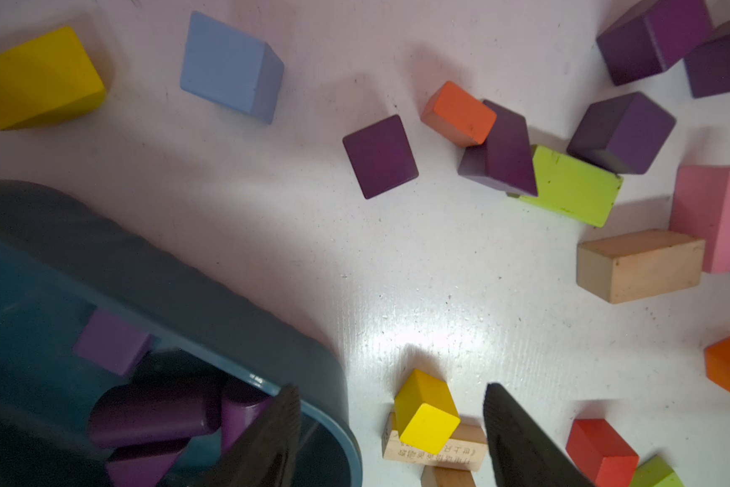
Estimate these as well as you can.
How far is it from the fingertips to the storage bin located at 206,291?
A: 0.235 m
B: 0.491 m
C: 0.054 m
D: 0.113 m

D

